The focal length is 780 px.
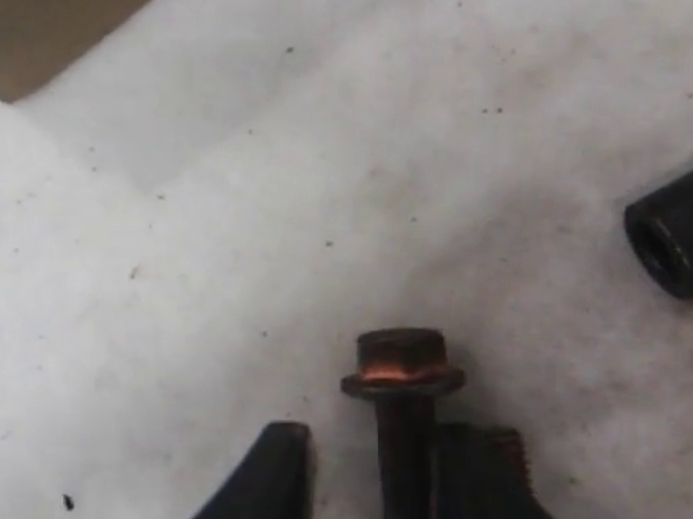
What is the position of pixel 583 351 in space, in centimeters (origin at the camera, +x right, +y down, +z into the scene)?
(3.8, 1.5, 12.5)

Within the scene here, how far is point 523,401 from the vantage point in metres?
0.125

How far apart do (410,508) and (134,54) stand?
3.49 inches

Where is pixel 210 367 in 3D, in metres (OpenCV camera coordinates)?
(-0.023, 0.018, 0.131)

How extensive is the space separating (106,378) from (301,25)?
0.226 ft

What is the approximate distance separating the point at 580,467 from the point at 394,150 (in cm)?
6.0

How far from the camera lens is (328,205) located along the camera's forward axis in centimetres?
13.1

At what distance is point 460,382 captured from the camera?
11.5 cm

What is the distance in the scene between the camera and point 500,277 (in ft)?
0.417

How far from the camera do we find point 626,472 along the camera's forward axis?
0.123m

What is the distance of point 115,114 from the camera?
136 mm

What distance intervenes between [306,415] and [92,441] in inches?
1.45

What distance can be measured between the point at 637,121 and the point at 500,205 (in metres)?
0.026

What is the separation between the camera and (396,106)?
13.1 cm

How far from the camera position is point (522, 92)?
0.423 ft

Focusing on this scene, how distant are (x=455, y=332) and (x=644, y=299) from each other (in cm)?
3.0

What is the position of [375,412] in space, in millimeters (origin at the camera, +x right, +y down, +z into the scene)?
(5, 25, 128)

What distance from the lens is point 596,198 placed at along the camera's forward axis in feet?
0.415
